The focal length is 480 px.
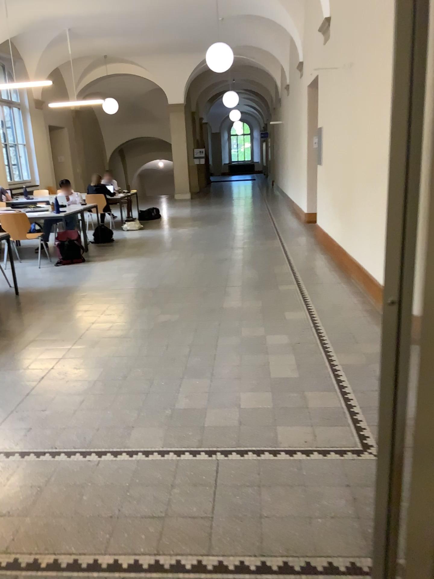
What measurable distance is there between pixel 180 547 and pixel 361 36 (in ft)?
15.6

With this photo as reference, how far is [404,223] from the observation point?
1091 millimetres

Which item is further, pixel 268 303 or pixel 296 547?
pixel 268 303

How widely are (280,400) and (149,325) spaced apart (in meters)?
1.75

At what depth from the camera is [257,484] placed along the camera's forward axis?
7.24ft

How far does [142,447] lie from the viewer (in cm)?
253

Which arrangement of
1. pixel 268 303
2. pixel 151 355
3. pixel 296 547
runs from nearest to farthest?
1. pixel 296 547
2. pixel 151 355
3. pixel 268 303

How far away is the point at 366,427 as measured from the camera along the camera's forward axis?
2596 millimetres

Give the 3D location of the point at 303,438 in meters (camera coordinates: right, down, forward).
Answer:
(0.46, 0.82, 2.55)

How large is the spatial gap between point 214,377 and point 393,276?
2.30 meters

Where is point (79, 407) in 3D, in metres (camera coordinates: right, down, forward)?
(-0.85, 0.77, 2.98)

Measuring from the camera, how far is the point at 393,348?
120cm

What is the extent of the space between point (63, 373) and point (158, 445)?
4.05 feet

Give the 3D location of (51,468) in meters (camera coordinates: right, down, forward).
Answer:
(-0.81, 0.92, 2.39)

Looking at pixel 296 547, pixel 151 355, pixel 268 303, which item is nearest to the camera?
pixel 296 547

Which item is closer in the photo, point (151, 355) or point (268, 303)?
point (151, 355)

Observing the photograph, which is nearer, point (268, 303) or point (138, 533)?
point (138, 533)

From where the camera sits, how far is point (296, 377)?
10.7 ft

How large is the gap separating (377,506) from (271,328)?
2894 millimetres

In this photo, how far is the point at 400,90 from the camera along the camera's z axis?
1043 millimetres

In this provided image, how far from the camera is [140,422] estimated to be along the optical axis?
2771mm

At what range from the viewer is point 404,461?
115 cm

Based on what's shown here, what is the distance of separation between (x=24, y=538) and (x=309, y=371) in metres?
2.04
